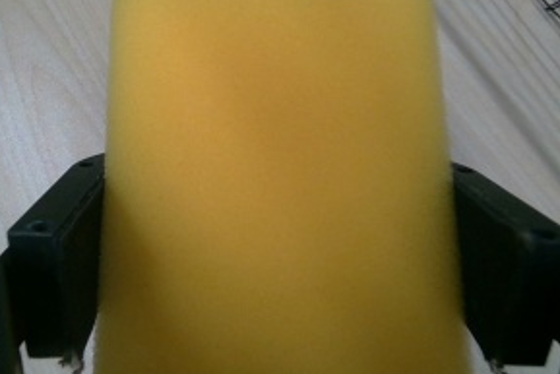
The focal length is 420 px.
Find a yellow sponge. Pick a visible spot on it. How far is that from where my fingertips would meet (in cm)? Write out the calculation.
Where the fingertips would meet: at (259, 179), depth ≈ 11.2 cm
Yellow sponge: at (280, 268), depth ≈ 7.9 cm
Ahead = object depth − fingertip depth = 7.9 − 11.2 = -3.3 cm
Right of the fingertips ≈ 0.1 cm
Down from the fingertips ≈ 1.4 cm
Distance = √(ahead² + right² + down²) = √((-3.3)² + 0.1² + 1.4²) = 3.6 cm
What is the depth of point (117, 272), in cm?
8.1
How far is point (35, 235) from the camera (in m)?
0.06
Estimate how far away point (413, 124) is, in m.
0.09
